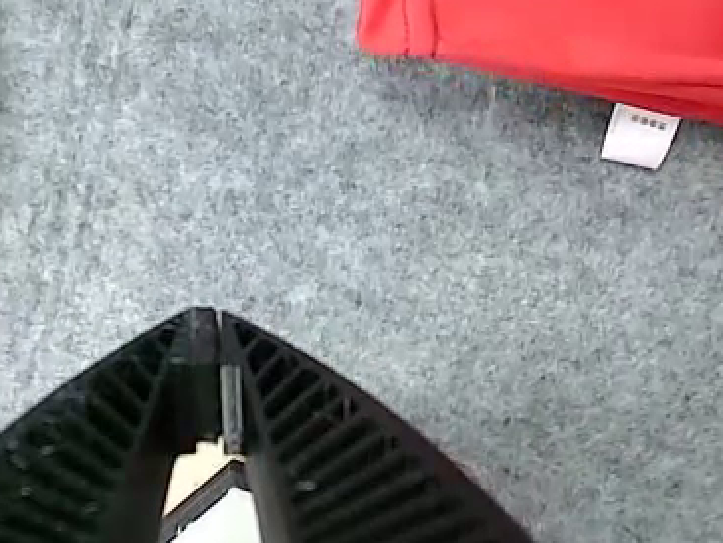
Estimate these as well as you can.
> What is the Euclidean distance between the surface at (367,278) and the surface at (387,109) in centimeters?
Going straight from the surface at (367,278) to the surface at (387,109) covers 4.4 cm.
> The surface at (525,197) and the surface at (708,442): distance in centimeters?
The surface at (708,442) lies at a distance from the surface at (525,197) of about 8.3 cm.
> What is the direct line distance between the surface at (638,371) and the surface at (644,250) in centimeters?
In the real scene, the surface at (638,371) and the surface at (644,250) are separated by 3.2 cm, point to point.
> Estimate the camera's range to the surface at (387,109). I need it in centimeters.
The surface at (387,109) is at a depth of 22.5 cm.
